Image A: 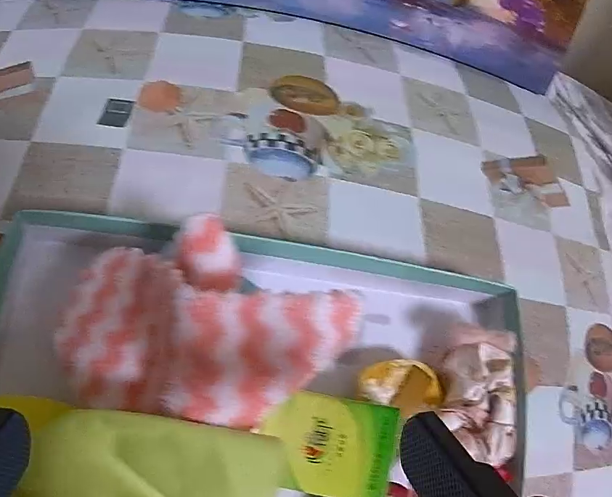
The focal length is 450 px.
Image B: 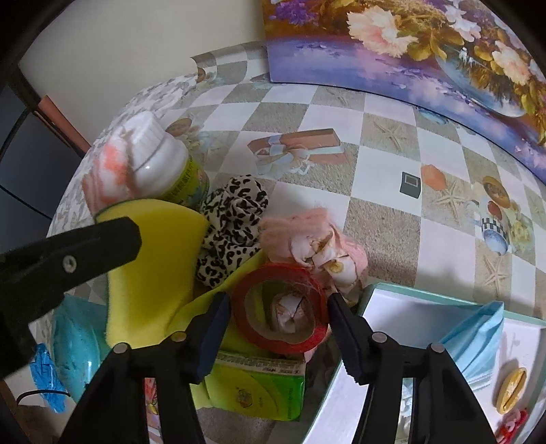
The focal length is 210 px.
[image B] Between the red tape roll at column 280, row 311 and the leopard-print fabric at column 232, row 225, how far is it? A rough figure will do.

About 6cm

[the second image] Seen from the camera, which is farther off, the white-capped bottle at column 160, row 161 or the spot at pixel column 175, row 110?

The spot at pixel column 175, row 110

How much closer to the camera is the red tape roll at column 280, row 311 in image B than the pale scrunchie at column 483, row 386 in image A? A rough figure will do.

9cm

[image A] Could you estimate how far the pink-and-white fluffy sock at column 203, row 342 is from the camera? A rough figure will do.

About 14cm

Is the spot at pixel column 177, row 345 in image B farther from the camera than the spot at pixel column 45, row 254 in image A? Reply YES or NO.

NO

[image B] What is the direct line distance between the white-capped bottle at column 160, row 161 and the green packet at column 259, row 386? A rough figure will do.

About 15cm

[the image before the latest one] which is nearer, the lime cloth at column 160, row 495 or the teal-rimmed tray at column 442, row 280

The lime cloth

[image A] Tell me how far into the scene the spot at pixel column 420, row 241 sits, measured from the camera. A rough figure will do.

About 28cm

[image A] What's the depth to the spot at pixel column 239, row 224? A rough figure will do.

About 26cm

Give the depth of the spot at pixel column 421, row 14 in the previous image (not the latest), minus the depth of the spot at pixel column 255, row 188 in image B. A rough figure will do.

20cm

